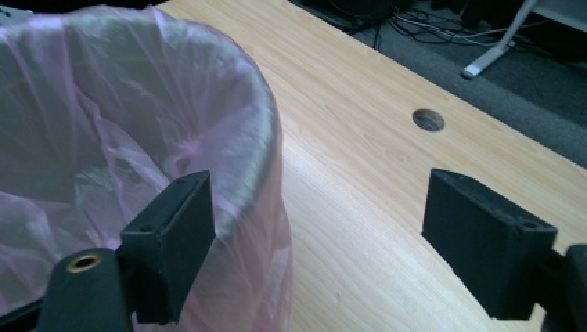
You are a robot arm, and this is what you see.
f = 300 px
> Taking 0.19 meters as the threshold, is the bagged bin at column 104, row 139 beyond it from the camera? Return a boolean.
true
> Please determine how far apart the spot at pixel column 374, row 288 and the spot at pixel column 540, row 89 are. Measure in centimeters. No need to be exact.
183 centimeters
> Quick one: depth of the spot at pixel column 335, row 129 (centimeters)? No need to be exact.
43 centimeters
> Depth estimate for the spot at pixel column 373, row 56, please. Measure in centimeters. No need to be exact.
54 centimeters
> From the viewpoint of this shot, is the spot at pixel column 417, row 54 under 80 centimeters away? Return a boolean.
false
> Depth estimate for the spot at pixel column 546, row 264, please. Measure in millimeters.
65 millimeters
